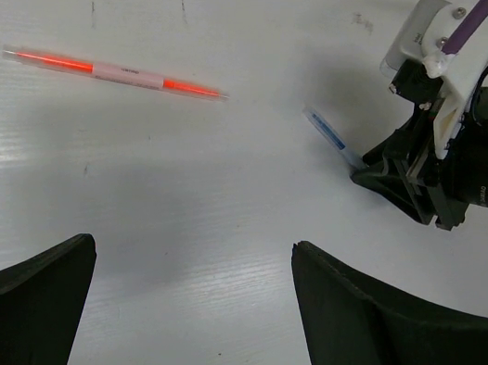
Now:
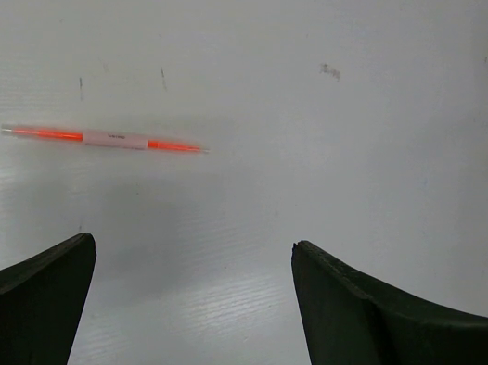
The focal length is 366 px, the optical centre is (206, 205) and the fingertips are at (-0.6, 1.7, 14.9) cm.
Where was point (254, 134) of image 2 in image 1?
[276, 83]
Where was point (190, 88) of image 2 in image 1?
[212, 25]
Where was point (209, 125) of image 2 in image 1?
[229, 68]
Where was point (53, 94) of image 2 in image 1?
[62, 17]
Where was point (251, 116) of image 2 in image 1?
[275, 62]
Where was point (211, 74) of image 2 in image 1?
[236, 11]
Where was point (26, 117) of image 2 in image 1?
[32, 40]
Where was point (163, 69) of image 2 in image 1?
[184, 1]
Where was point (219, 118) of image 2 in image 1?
[241, 61]
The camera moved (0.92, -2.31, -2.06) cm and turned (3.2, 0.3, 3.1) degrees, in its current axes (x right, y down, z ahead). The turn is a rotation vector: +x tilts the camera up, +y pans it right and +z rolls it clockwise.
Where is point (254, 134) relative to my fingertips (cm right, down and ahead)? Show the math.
Same point in image 1: (276, 83)
Lens distortion: small
Corrected for the turn = (276, 83) rotated by (-3.2, -0.3, -3.1) degrees = (267, 102)
Disparity in y = 102 − 134 = -32 px
Pixels from centre = 102 − 205 = -103 px
Depth = (focal length × move down − pixels from centre × move ahead) ÷ disparity = (366 × (-2.31) − (-103) × (-2.06)) ÷ (-32) = (-845.46 − 212.18) ÷ (-32) = -1057.64 ÷ (-32) = 33.1 cm
Right of the camera = (x − centre x) × depth ÷ focal length = (254 − 206) × 33.1 ÷ 366 = 4.3 cm
Down from the camera = (y − centre y) × depth ÷ focal length = (134 − 205) × 33.1 ÷ 366 = -6.4 cm
From the fingertips = (right, down, depth) − fingertips = (4.3, -6.4, 33.1) − (-0.6, 1.7, 14.9) = (4.9, -8.1, 18.2) cm
Between the fingers? no
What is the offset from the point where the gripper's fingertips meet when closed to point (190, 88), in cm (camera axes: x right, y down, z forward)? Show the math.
Same point in image 1: (212, 25)
Lens distortion: small
Corrected for the turn = (212, 25) rotated by (-3.2, -0.3, -3.1) degrees = (201, 50)
Disparity in y = 50 − 88 = -38 px
Pixels from centre = 50 − 205 = -155 px
Depth = (focal length × move down − pixels from centre × move ahead) ÷ disparity = (366 × (-2.31) − (-155) × (-2.06)) ÷ (-38) = (-845.46 − 319.3) ÷ (-38) = -1164.76 ÷ (-38) = 30.7 cm
Right of the camera = (x − centre x) × depth ÷ focal length = (190 − 206) × 30.7 ÷ 366 = -1.3 cm
Down from the camera = (y − centre y) × depth ÷ focal length = (88 − 205) × 30.7 ÷ 366 = -9.8 cm
From the fingertips = (right, down, depth) − fingertips = (-1.3, -9.8, 30.7) − (-0.6, 1.7, 14.9) = (-0.7, -11.5, 15.8) cm
Between the fingers? no
